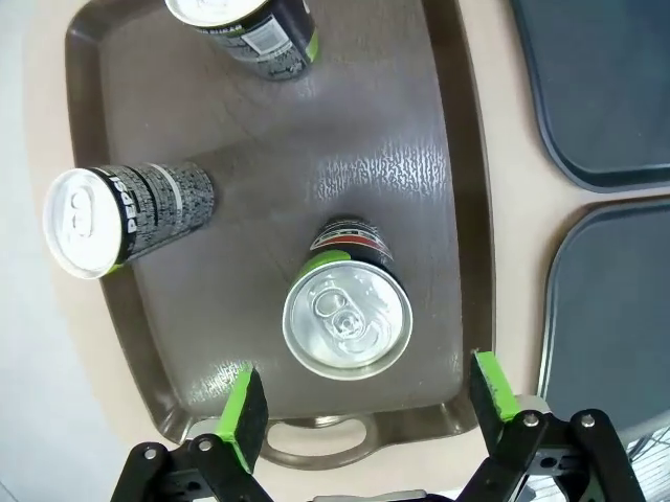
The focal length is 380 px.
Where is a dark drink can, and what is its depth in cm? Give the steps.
Position in the image: (348, 309)
Edges: (299, 278), (411, 329)
Span in pixels = √((411 - 299)² + (329 - 278)²) = 123 px
True span ≈ 4.8 cm
Depth = focal length × true span / span in pixels = 380 × 4.8 / 123 = 14.8 cm
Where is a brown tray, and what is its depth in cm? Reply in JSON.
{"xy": [348, 138], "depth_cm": 24.2}
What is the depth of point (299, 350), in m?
0.15
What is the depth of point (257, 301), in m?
0.28
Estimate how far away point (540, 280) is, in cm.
26.0
